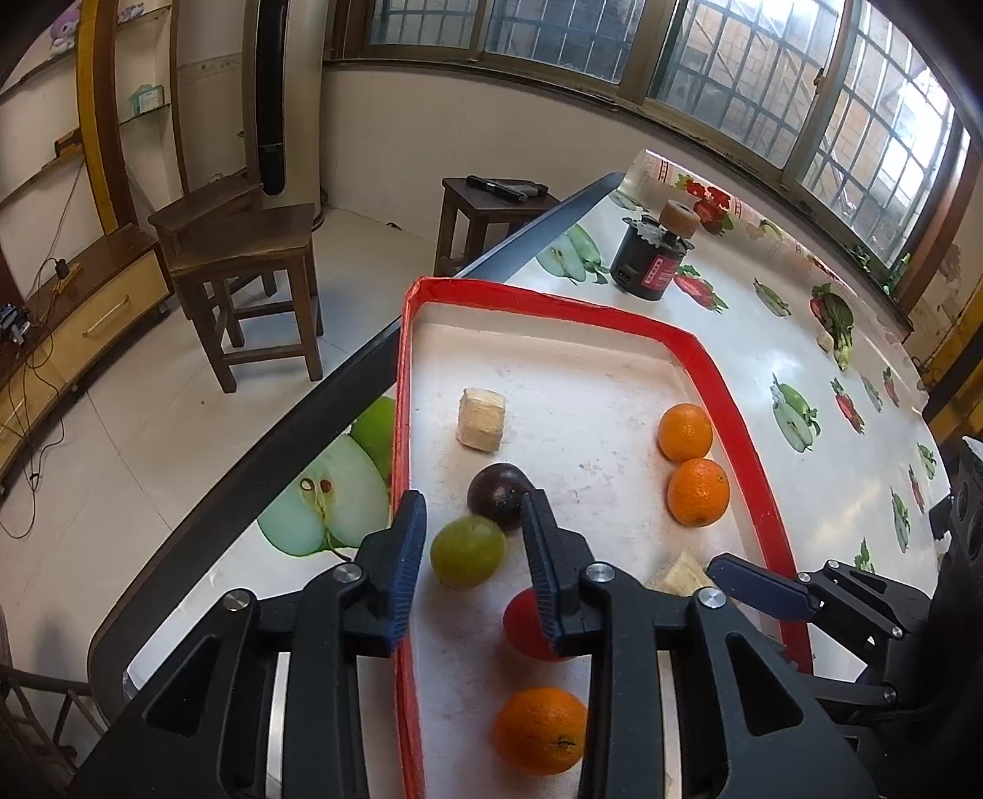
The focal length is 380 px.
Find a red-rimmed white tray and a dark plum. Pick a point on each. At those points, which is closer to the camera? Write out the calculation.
Red-rimmed white tray: pixel (588, 378), depth ≈ 21.9 cm
Dark plum: pixel (496, 489), depth ≈ 14.0 cm
Depths: 14.0 < 21.9
Answer: dark plum
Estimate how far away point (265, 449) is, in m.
0.157
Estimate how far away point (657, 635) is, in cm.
6.4
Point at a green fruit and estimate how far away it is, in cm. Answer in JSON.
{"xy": [469, 547], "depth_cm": 12.7}
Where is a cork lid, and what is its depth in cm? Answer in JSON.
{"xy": [677, 217], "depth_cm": 25.3}
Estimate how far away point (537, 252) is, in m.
0.282
